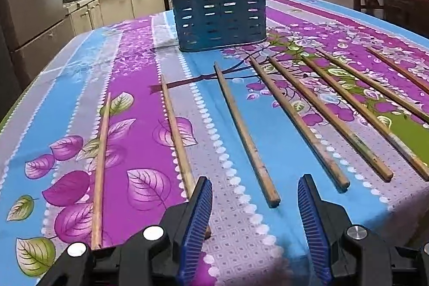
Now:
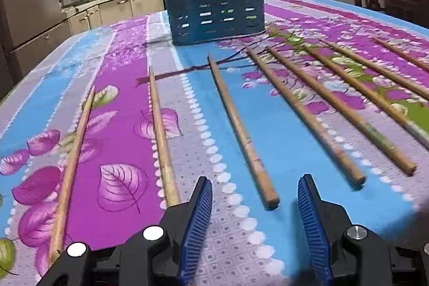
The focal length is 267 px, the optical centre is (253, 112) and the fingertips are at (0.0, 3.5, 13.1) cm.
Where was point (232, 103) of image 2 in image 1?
[239, 113]
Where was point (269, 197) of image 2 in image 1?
[272, 198]
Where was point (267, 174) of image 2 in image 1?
[270, 179]
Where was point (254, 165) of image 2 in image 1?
[259, 171]
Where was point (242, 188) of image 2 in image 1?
[250, 189]
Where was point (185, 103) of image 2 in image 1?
[198, 113]
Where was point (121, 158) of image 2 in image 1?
[145, 164]
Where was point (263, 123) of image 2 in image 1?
[267, 133]
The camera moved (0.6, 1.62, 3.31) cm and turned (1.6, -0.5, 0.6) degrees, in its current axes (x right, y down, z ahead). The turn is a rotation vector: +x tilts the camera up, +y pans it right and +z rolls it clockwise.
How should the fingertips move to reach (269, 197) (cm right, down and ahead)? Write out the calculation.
Match in image 1: (272, 198)
Lens distortion: small
Corrected for the turn = (272, 198) rotated by (-1.6, 0.5, -0.6) degrees = (275, 206)
Parallax in y = 206 − 197 = 9 px, too small to triangulate
Depth ≈ 12.8 cm
Right of the camera = (x − centre x) × depth / focal length = (269 − 253) × 12.8 / 267 = 0.8 cm
Down from the camera = (y − centre y) × depth / focal length = (197 − 112) × 12.8 / 267 = 4.1 cm
From the fingertips = (right, down, depth) − fingertips = (0.8, 4.1, 12.8) − (0.0, 3.5, 13.1) = (0.8, 0.6, -0.3) cm
Between the fingers? yes
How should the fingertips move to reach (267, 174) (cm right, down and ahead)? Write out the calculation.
Match in image 1: (270, 179)
Lens distortion: too large to triangulate
Depth ≈ 14.3 cm
Right of the camera = (x − centre x) × depth / focal length = (267 − 253) × 14.3 / 267 = 0.7 cm
Down from the camera = (y − centre y) × depth / focal length = (174 − 112) × 14.3 / 267 = 3.3 cm
From the fingertips = (right, down, depth) − fingertips = (0.7, 3.3, 14.3) − (0.0, 3.5, 13.1) = (0.7, -0.2, 1.2) cm
Between the fingers? maybe
